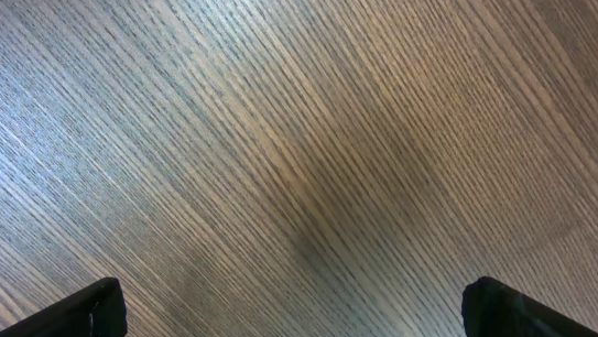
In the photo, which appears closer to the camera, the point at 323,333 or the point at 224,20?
the point at 224,20

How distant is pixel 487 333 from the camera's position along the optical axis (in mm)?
87

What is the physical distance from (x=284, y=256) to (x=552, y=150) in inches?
4.86

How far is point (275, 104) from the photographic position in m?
0.143

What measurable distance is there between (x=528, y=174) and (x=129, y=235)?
0.567ft

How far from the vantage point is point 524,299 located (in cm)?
7.7

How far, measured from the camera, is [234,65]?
0.459 feet

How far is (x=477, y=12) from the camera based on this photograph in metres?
0.139

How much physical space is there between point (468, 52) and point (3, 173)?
0.636 ft

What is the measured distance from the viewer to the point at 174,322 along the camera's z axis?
0.160 m

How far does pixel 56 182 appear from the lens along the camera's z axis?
14.6 centimetres

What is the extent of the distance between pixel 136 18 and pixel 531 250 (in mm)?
193

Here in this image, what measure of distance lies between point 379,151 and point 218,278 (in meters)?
0.088

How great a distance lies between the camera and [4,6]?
133 mm

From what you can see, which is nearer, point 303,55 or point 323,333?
point 303,55

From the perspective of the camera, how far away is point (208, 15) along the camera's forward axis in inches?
5.36

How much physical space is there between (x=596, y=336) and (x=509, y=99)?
0.108 m

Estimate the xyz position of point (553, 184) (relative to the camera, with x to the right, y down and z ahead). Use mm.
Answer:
(111, 7, 154)

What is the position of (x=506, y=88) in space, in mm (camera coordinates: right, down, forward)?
(85, -33, 145)

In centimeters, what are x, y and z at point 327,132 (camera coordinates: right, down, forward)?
(1.2, -1.5, 14.6)
